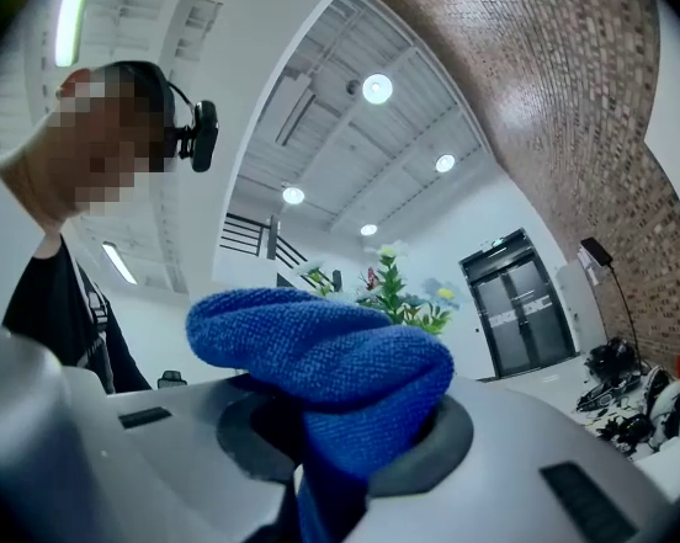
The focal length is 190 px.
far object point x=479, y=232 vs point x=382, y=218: Point x=382, y=218.
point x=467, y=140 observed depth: 13.5 ft.
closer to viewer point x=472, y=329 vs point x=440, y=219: Point x=472, y=329.
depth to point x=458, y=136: 13.1 ft.
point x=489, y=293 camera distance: 13.1 ft.
